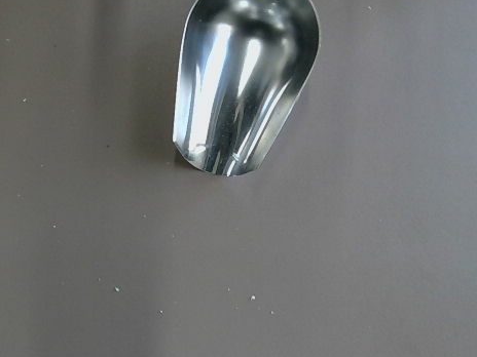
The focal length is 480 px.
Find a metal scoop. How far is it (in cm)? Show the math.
Pixel: (251, 32)
Endpoints: (183, 38), (315, 57)
Apparent size = sqrt((315 - 183)**2 + (57 - 38)**2) = 133 px
Real size ~ 9.5 cm
Distance = focal length * real size / apparent size = 480 * 9.5 / 133 = 34.3 cm
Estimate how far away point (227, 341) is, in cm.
35.0
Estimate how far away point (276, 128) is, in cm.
34.0
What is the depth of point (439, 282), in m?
0.352
